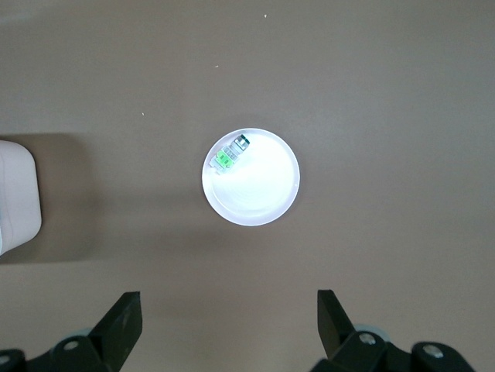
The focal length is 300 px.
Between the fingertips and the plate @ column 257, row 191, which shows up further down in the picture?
The fingertips

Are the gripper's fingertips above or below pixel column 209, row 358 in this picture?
Above

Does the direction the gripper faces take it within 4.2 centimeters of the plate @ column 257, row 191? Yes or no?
Yes

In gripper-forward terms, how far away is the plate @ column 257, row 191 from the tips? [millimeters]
About 421 millimeters

